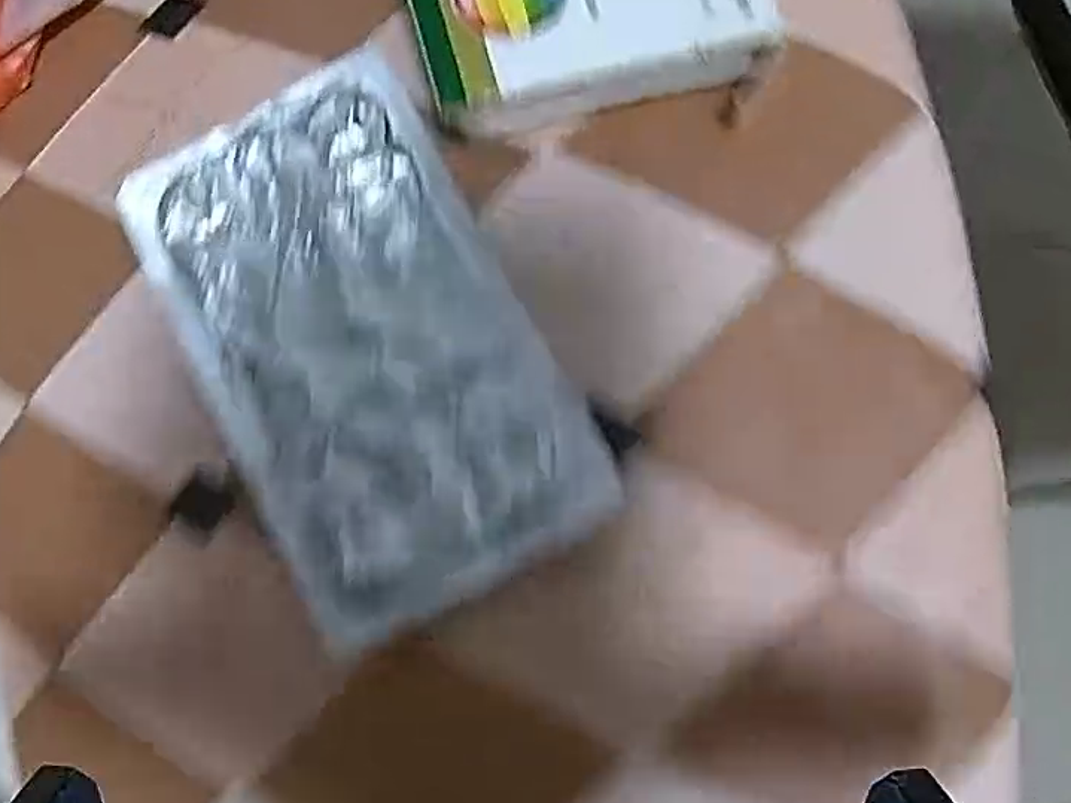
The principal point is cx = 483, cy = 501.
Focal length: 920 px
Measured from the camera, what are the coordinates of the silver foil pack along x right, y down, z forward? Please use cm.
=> (-2.3, -3.4, 18.2)
